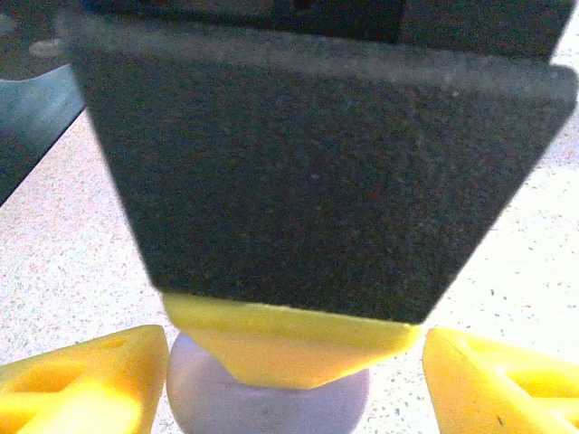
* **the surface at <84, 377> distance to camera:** 62 millimeters.
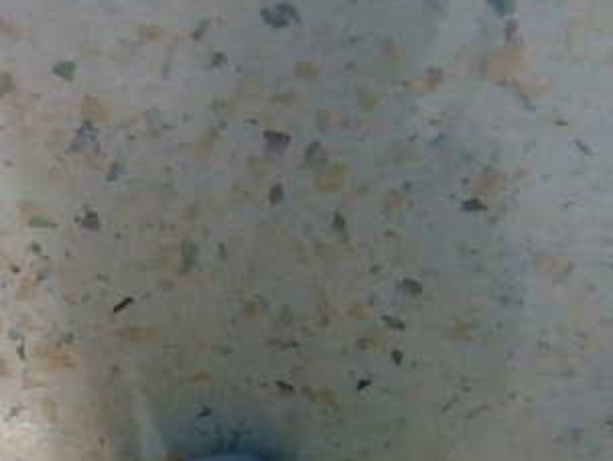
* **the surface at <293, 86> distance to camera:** 77 millimeters.
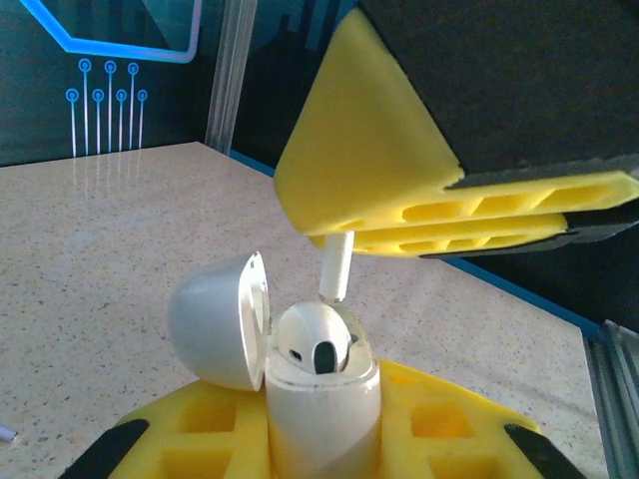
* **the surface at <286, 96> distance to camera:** 696 millimeters.
